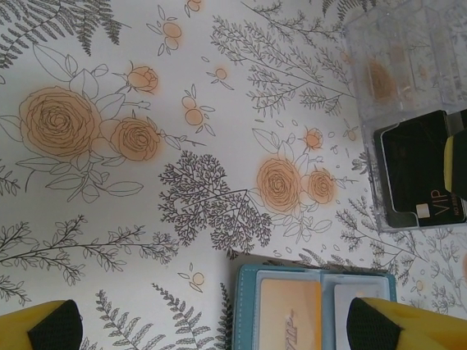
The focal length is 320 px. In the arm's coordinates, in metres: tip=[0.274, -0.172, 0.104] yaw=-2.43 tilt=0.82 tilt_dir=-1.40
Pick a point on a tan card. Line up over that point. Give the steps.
Tan card: at (290, 336)
Going straight down, the gripper lands at: (132, 295)
Gap right in the picture ≈ 0.096 m
Gap up in the picture ≈ -0.029 m
Picture right, in the arm's axes = (cos(yaw), sin(yaw)) = (cos(-2.43), sin(-2.43)) = (-0.757, -0.653)
Picture up, in the arm's axes = (-sin(yaw), cos(yaw)) = (0.653, -0.757)
Move = gap right × picture right + gap up × picture up = 0.096 × (-0.757, -0.653) + (-0.029) × (0.653, -0.757) = (-0.092, -0.041) m
Target = tip + move = (0.274, -0.172) + (-0.092, -0.041) = (0.182, -0.213) m
Length of the move = √((-0.092)² + (-0.041)²) = 0.101 m
Lined up before moving (within 0.02 m)? 0.101 ≥ 0.02, so no
